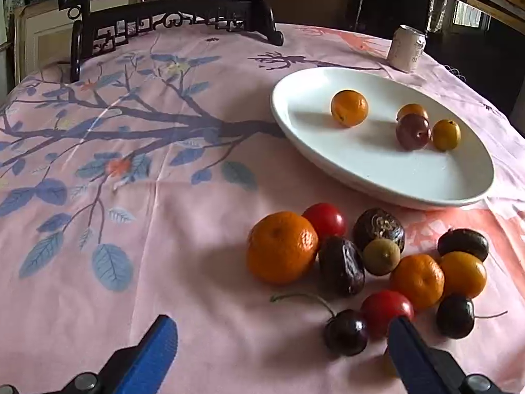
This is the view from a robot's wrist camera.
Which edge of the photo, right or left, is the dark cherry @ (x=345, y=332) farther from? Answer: Left.
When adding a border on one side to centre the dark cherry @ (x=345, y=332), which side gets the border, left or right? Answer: Right.
